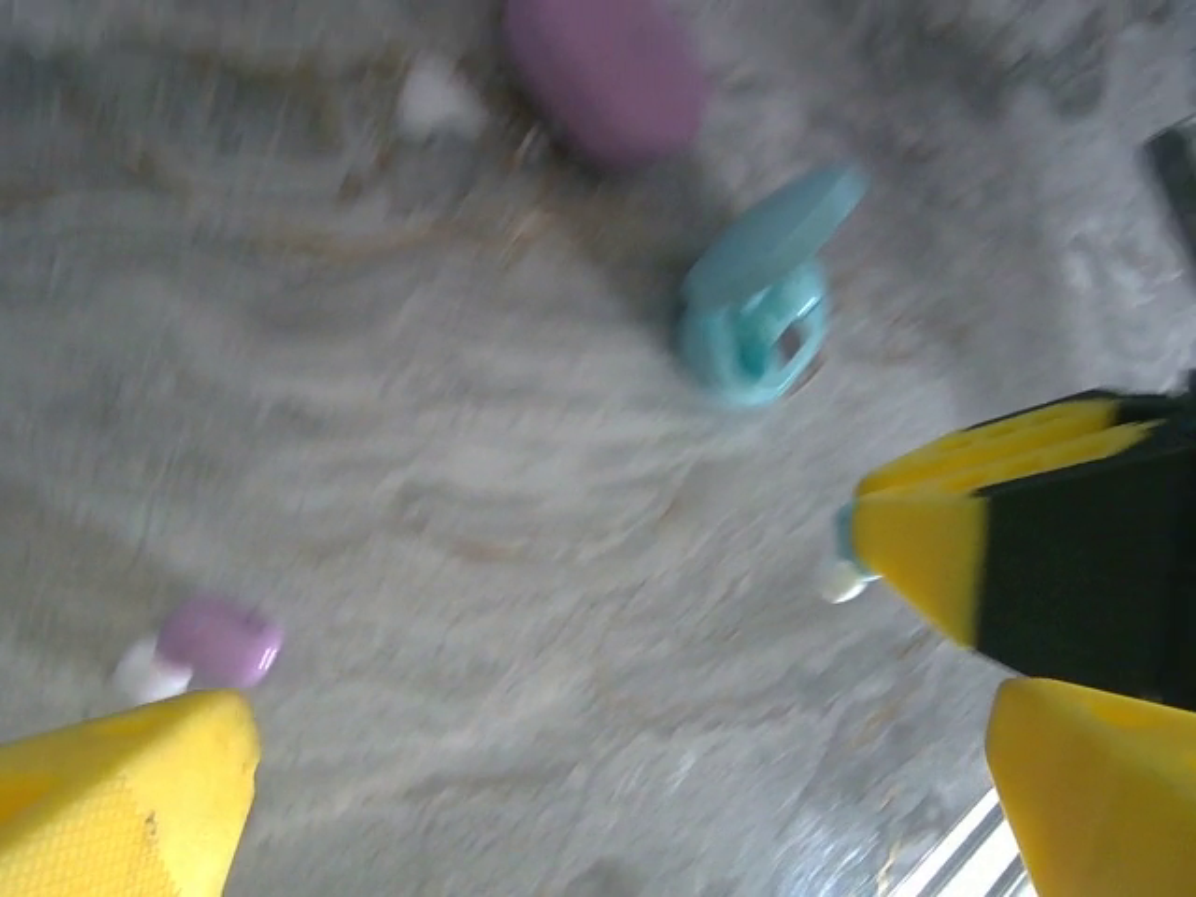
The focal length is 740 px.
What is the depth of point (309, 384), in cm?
16.2
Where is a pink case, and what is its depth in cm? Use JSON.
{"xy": [608, 66], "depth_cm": 18.3}
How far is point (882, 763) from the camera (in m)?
0.272
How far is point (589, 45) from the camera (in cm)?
18.0
